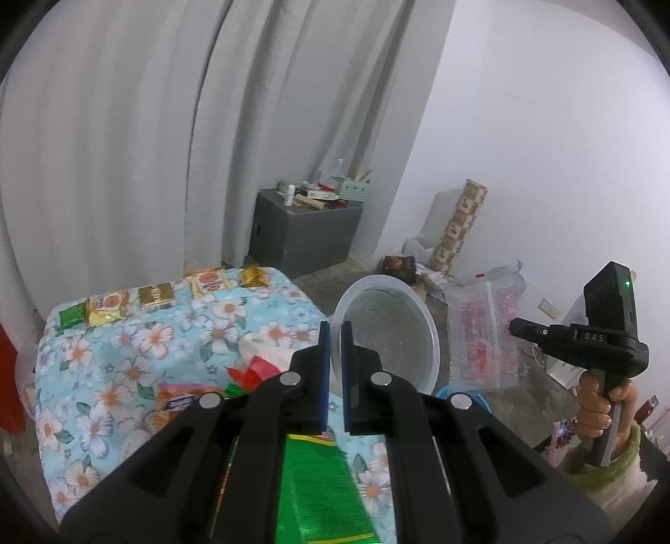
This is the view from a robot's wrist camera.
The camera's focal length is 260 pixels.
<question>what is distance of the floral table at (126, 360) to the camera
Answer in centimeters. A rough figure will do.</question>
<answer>Somewhere near 28 cm.</answer>
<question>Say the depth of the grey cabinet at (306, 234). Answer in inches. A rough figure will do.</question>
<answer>Depth: 51 in.</answer>
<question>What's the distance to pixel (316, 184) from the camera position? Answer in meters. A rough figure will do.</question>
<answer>That's 1.49 m.</answer>
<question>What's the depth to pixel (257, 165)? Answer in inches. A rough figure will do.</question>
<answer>About 43 in.</answer>
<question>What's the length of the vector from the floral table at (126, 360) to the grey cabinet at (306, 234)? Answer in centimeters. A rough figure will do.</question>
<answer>Straight line: 109 cm.</answer>
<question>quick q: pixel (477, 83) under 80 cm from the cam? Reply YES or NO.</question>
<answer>NO</answer>
